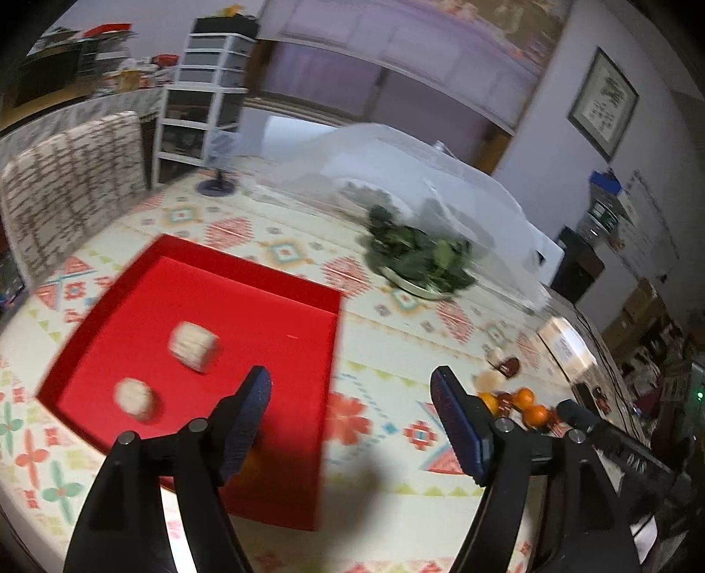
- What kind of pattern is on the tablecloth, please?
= Colourful geometric and floral shapes
- which one closer to camera, pixel (175, 123) or pixel (202, 273)?
= pixel (202, 273)
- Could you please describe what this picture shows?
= Two black robot grippers reach over a table with a patterned cloth, where a red tray holding two pale chunks sits near a dish of leafy greens and some small fruits.
- what is distance between the dark red fruit at (506, 365) and the red tray at (282, 285)
In inches, please. Number only.
= 12.4
- From the camera, how far is the red tray at (282, 285)? In inches, please. Number only.
= 11.5
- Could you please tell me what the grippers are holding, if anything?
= The grippers don't appear to be holding anything.
